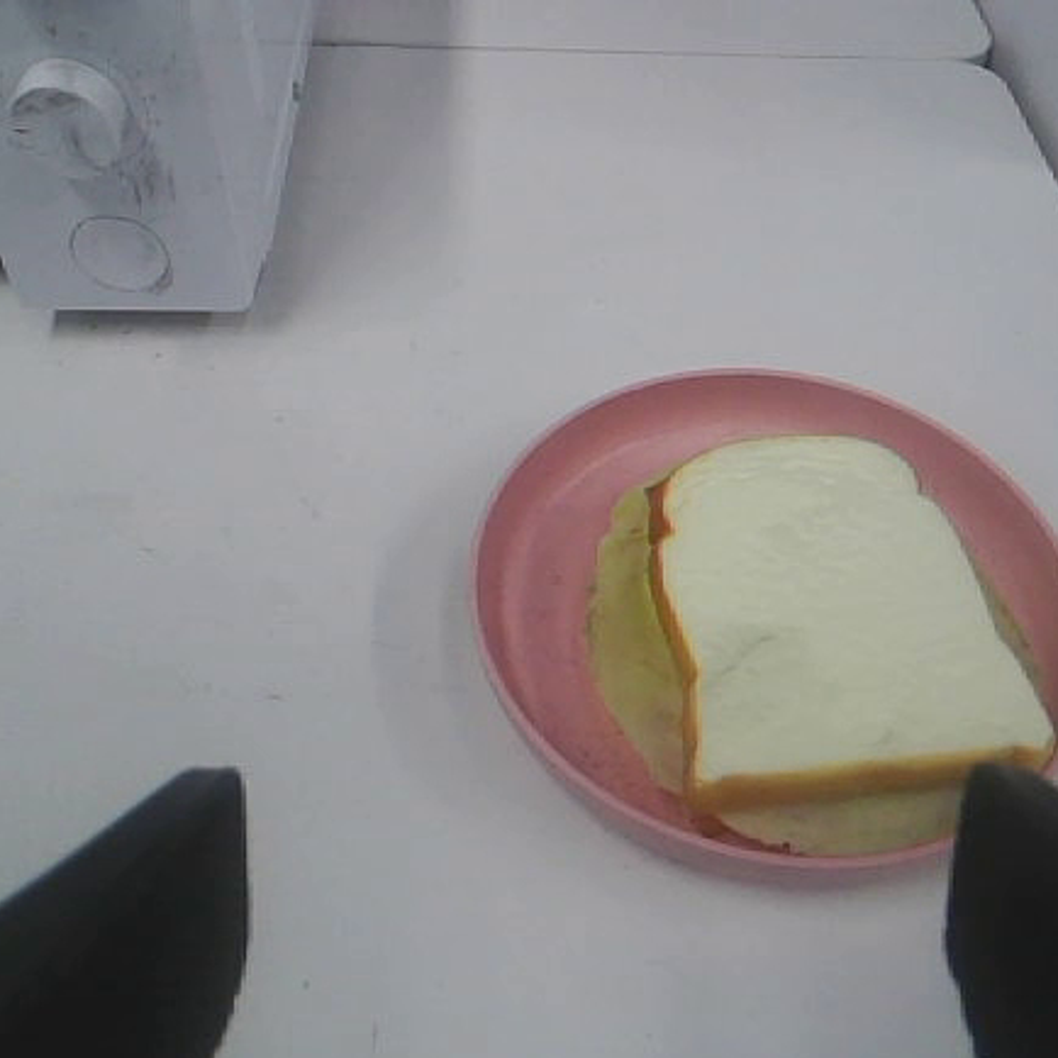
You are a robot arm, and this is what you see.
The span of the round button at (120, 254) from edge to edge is 3.5 cm.
